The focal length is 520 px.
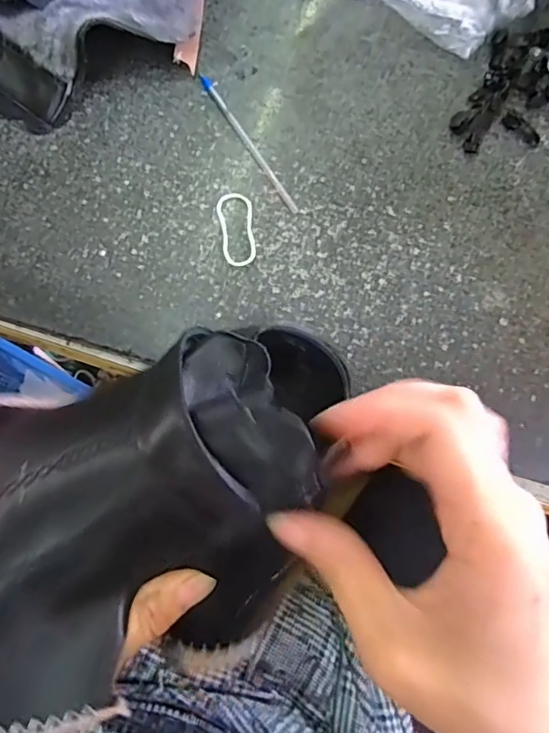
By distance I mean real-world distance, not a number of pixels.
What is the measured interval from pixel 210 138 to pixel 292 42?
3.84 inches

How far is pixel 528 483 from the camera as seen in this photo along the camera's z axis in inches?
12.38

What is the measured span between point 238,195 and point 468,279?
0.499ft

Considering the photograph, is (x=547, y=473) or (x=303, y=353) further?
(x=547, y=473)

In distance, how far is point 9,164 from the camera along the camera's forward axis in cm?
33.2

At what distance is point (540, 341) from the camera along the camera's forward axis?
313 mm

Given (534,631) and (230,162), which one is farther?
(230,162)

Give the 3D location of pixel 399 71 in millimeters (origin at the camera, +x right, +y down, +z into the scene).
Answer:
(86, -205, 355)

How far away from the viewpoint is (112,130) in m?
0.340

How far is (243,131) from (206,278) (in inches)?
4.24

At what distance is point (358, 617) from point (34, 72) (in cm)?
36.8

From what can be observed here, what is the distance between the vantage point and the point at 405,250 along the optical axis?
1.062 ft

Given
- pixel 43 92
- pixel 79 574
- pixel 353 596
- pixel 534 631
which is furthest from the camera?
pixel 43 92

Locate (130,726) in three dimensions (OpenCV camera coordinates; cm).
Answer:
(-9.3, 23.1, 34.8)

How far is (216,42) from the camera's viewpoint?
356 mm

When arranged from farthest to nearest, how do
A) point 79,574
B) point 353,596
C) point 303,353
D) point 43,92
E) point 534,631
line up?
point 43,92, point 303,353, point 79,574, point 353,596, point 534,631

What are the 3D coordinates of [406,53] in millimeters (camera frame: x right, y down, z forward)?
(93, -221, 359)

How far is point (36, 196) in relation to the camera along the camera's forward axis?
12.90 inches

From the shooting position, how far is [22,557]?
0.685 feet

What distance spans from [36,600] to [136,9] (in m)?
0.342

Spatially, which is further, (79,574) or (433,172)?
(433,172)

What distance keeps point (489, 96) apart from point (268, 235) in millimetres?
181

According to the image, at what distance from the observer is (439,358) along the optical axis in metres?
0.309
